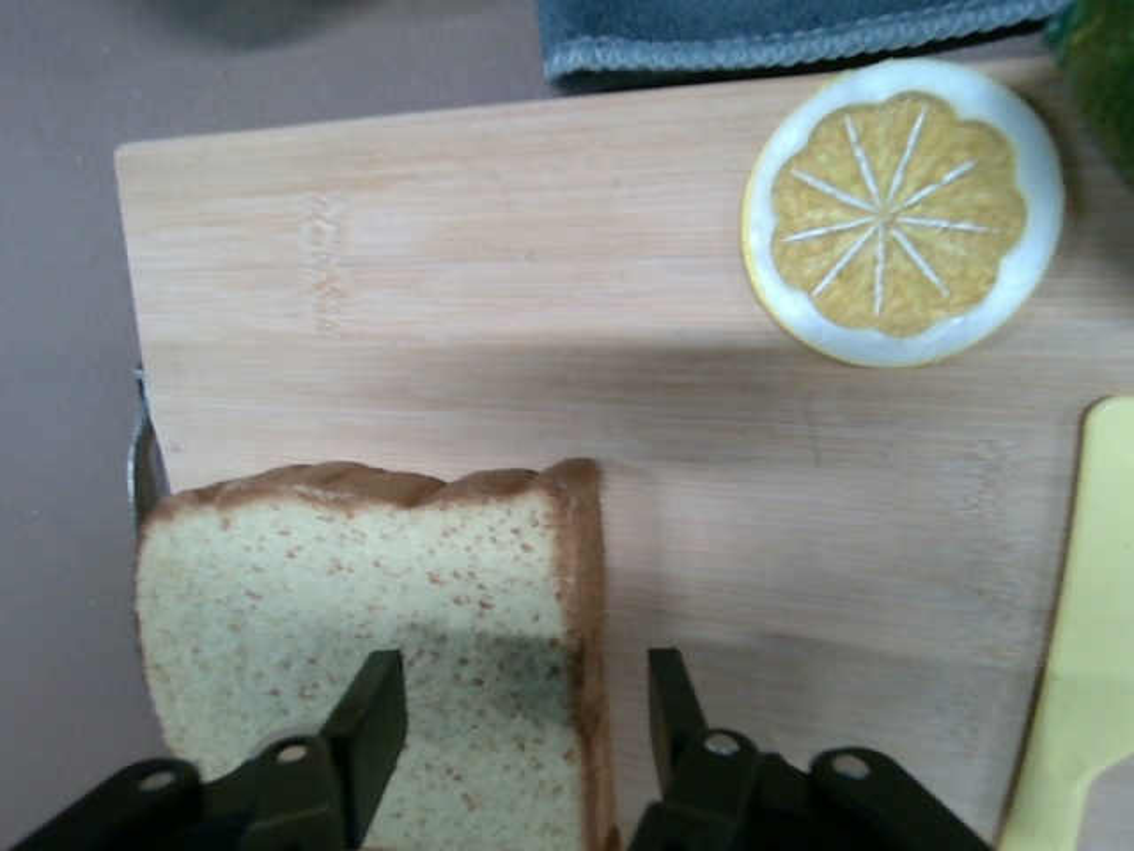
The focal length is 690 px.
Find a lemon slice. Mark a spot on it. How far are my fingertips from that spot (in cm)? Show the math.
Where the fingertips would meet: pixel (525, 678), depth ≈ 16.4 cm
Lemon slice: pixel (904, 199), depth ≈ 13.3 cm
Forward = object depth − fingertip depth = 13.3 − 16.4 = -3.1 cm
Right of the fingertips ≈ 7.6 cm
Down from the fingertips ≈ -10.5 cm
Straight-line distance = √(forward² + right² + down²) = √((-3.1)² + 7.6² + (-10.5)²) = 13.3 cm
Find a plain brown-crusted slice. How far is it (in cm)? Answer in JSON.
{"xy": [289, 571], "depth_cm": 18.2}
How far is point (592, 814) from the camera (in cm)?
17.1
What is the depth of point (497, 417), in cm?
17.4
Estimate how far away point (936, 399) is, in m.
0.142
